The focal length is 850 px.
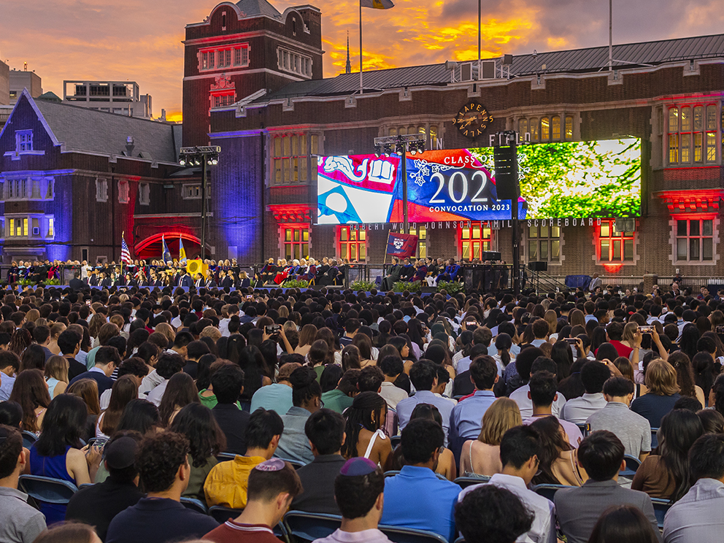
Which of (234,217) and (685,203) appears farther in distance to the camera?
(234,217)

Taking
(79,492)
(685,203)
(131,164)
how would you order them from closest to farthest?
1. (79,492)
2. (685,203)
3. (131,164)

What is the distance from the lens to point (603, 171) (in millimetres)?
40162

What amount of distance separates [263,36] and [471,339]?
5308cm

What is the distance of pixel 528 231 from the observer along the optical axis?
145ft

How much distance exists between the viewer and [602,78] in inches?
1654

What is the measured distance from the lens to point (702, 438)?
4.95 metres

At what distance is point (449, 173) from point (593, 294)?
20.7 meters

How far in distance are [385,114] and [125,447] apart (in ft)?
143

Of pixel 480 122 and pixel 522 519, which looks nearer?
pixel 522 519

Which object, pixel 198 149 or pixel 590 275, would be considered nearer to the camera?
pixel 590 275

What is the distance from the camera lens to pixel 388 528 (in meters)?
5.01

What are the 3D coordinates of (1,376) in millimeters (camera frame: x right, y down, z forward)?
(-4012, 1181, 9799)

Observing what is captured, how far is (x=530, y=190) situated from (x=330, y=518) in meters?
37.6

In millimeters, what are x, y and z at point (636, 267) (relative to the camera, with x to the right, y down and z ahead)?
(13408, -197, 40757)

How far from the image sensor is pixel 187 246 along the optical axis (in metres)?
61.6

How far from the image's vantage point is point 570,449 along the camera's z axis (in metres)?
6.36

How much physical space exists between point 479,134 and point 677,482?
132 feet

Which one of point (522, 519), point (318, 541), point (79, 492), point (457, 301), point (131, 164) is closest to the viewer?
point (522, 519)

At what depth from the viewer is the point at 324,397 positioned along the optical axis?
8.81 m

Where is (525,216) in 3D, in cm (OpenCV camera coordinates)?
(820, -276, 4227)

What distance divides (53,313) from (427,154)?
96.7 feet

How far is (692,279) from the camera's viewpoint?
39233 mm
